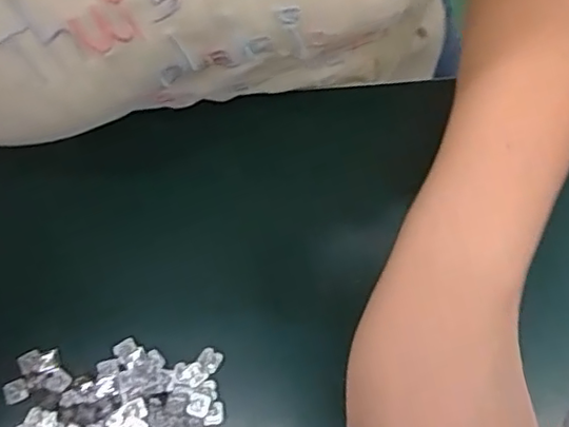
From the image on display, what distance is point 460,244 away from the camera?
0.748 ft

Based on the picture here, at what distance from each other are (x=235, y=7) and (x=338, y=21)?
0.039 metres

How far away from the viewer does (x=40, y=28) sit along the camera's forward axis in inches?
9.13

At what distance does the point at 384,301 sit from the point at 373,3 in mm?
114

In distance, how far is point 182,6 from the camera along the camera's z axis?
23.9 cm

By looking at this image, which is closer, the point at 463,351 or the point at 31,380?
the point at 463,351

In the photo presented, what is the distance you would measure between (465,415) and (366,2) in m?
0.155

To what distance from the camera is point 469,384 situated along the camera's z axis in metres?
0.210

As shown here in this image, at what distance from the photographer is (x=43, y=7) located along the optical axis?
22.7 cm

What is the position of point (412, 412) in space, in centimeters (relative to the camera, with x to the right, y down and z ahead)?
(4.4, 6.9, 21.0)

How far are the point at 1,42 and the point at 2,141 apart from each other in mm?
68

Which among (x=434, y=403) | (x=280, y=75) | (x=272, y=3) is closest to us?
(x=434, y=403)

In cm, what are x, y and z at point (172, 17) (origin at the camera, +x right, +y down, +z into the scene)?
(-4.0, -7.3, 24.0)

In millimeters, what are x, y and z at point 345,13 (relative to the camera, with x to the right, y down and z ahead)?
(24, -77, 240)

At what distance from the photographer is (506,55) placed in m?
0.252

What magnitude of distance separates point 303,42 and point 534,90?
9.7 cm

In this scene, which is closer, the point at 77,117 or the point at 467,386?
the point at 467,386

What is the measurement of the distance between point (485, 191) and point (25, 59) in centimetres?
17.4

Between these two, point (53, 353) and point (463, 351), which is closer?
point (463, 351)

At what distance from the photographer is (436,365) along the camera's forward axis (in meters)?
0.214

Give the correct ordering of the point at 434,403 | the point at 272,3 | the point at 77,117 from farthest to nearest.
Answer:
the point at 77,117 → the point at 272,3 → the point at 434,403

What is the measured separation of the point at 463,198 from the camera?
0.235 m

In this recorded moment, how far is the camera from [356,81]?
1.184 ft
